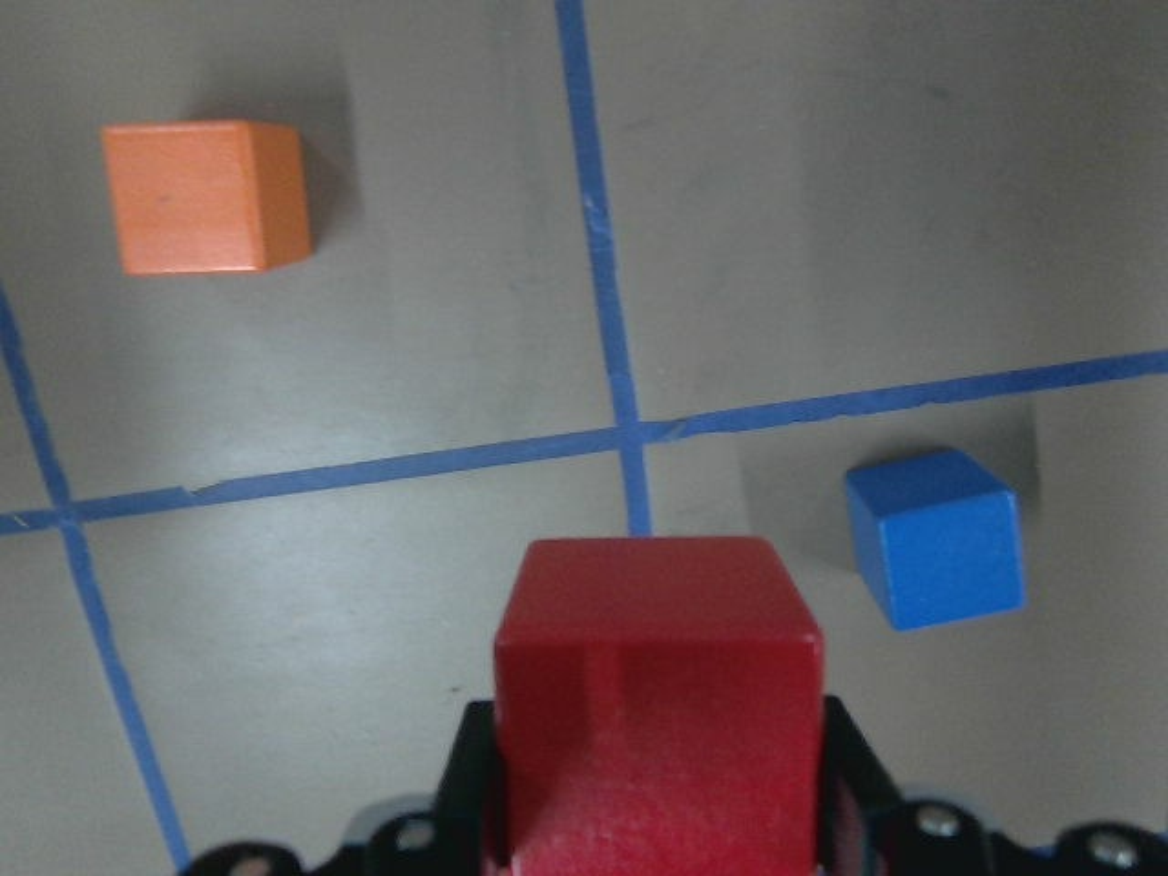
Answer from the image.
object width the blue block at [935, 519] (inches): 2.5
